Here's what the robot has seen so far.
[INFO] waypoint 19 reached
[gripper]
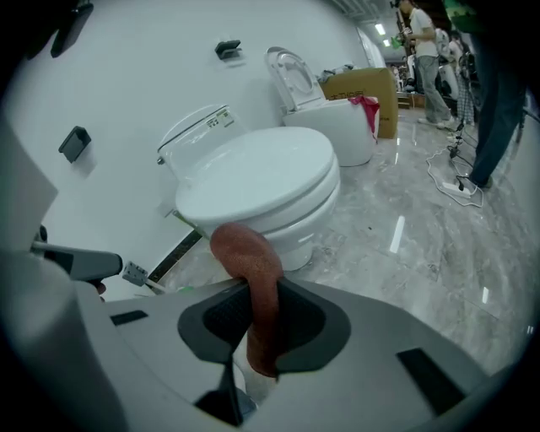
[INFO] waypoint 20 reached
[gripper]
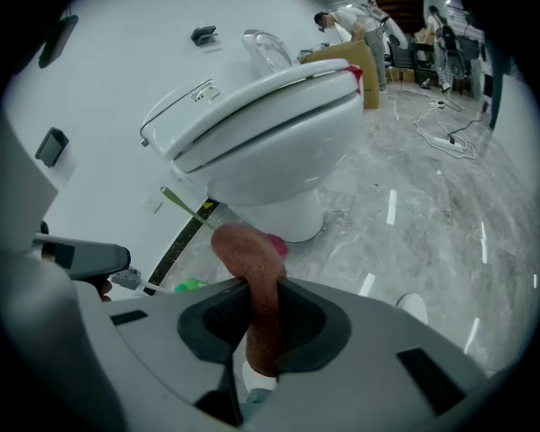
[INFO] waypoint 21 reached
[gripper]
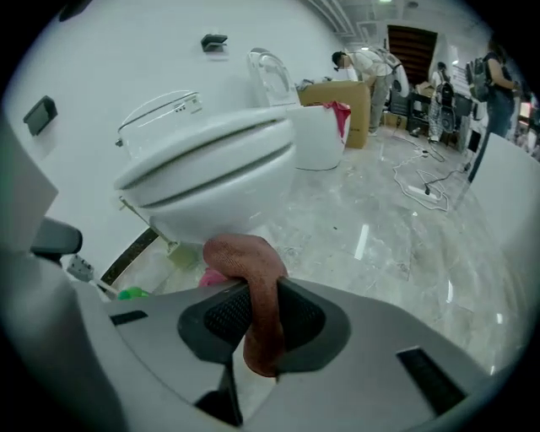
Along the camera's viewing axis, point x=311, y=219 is 0.560 m out.
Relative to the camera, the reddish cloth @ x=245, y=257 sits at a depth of 0.100 m.
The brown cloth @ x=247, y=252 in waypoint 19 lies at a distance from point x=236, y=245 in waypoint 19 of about 0.012 m.
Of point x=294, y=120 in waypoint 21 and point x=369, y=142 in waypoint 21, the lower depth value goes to point x=294, y=120 in waypoint 21.
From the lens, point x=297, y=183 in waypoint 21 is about 0.787 m away.
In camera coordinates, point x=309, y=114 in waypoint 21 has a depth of 0.593 m.
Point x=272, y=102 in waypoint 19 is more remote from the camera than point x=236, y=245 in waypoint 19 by 0.747 m.
